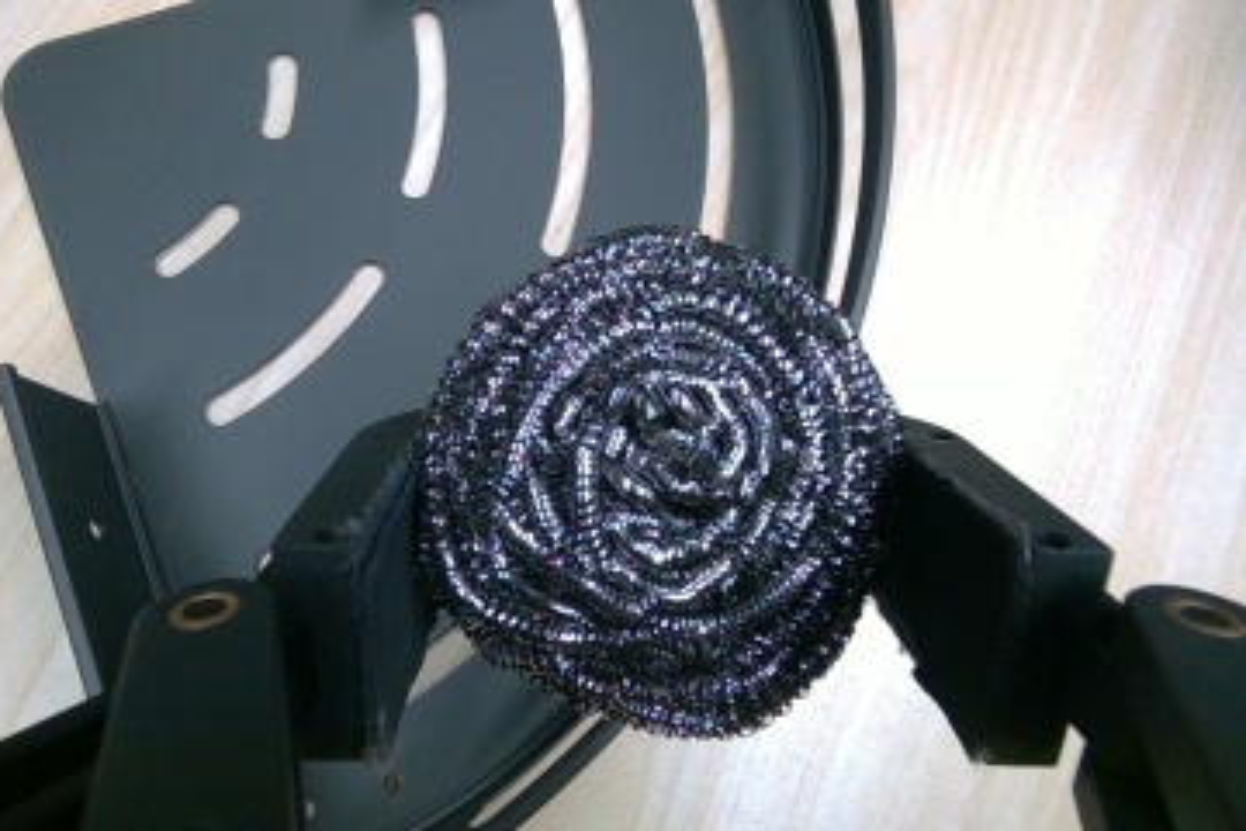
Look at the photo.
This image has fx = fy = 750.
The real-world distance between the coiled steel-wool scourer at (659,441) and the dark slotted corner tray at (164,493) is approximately 0.149m.
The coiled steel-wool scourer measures 0.054m across.
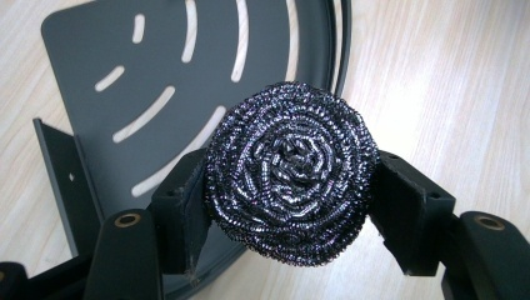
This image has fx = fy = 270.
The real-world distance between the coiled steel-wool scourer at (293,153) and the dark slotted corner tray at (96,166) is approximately 0.162m.
